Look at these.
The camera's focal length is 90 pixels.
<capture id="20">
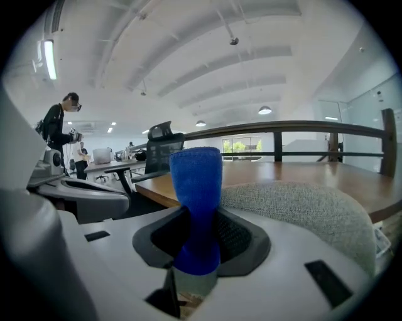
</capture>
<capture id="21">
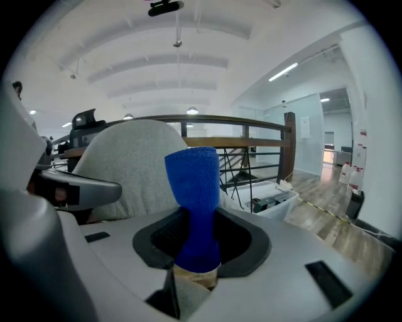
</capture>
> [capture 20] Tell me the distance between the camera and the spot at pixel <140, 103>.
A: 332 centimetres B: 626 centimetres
A: 332 centimetres
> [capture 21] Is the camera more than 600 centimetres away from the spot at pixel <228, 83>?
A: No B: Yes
A: No
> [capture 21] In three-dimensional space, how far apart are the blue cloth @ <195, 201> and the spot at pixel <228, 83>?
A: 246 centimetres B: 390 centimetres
B: 390 centimetres
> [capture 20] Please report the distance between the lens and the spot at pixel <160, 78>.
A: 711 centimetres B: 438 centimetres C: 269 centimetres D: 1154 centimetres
C: 269 centimetres
